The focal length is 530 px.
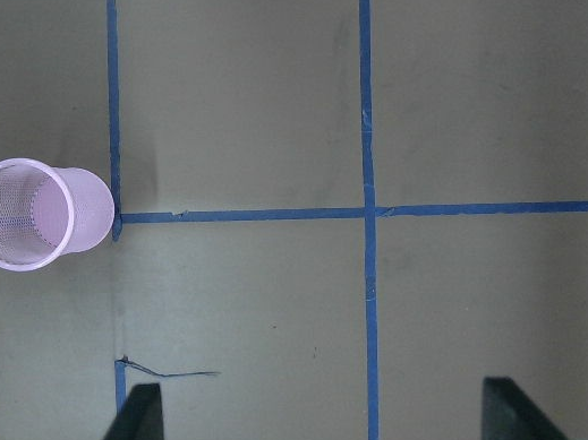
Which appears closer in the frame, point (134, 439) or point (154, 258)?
point (134, 439)

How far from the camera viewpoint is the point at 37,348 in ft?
1.709

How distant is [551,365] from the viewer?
0.515 m

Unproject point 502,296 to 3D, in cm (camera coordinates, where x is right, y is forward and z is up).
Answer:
(19.9, 51.2, -7.4)

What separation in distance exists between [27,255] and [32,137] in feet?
0.418

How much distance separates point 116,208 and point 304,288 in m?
0.200

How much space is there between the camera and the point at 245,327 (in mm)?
517

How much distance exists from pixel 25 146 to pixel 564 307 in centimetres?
54.5

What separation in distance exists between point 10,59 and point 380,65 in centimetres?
35.9

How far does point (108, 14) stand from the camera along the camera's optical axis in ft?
1.633

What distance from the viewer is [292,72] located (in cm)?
50.0

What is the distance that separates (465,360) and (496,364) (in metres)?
0.031

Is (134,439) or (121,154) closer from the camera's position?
(134,439)

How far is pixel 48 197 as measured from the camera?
1.656 feet

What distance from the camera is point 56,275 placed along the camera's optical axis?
0.516m

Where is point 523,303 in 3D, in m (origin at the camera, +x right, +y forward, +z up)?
(0.220, 0.511, -0.080)

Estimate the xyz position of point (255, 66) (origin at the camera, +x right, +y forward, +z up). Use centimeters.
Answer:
(-3.7, 50.0, 14.8)

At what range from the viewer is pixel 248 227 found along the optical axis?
20.10 inches

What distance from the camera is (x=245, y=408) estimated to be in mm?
522

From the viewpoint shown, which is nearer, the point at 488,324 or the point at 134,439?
the point at 134,439

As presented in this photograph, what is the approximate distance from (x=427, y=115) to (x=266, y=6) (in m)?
0.186
